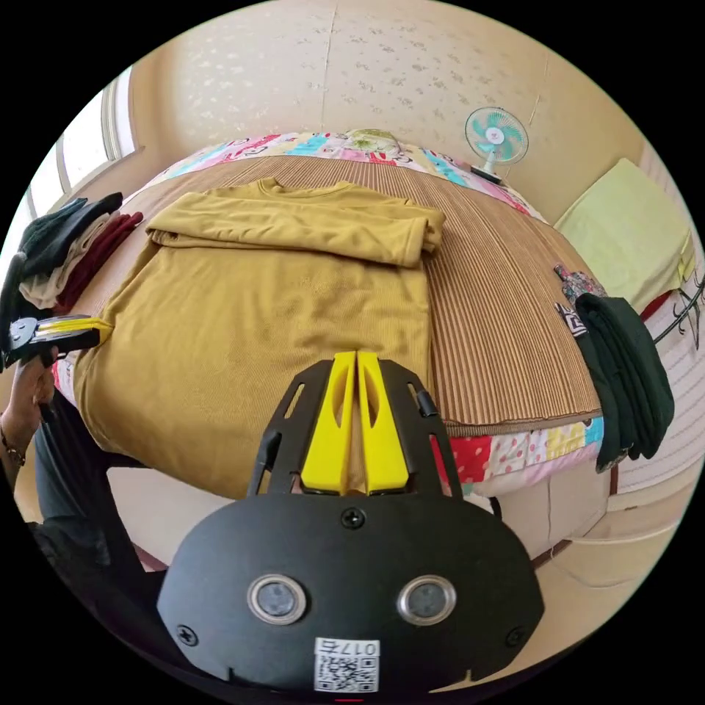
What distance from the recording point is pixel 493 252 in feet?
1.235

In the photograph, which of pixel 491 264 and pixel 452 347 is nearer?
pixel 452 347

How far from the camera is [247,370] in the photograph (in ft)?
0.619

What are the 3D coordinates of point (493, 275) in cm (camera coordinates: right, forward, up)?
(27.8, 33.2, 16.9)

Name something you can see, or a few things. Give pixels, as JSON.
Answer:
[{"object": "dark folded garment", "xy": [628, 366]}, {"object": "small pale-blue fan", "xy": [496, 139]}]

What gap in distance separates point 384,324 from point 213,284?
232 millimetres

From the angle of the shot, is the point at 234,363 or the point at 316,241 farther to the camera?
the point at 316,241

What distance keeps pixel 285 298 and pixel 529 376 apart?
0.350m

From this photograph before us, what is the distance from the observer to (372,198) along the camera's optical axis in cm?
35.5

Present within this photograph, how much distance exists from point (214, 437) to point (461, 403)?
0.835 ft

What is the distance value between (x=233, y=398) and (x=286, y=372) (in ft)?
0.187

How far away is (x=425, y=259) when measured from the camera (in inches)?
12.35

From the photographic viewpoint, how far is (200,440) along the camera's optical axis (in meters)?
0.158

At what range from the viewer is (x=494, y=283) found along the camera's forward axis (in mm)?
317

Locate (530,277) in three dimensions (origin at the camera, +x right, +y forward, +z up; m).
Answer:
(0.424, 0.361, 0.198)

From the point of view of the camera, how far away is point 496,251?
0.383 meters

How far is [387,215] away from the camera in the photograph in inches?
12.47

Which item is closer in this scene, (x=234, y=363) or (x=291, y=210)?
(x=234, y=363)
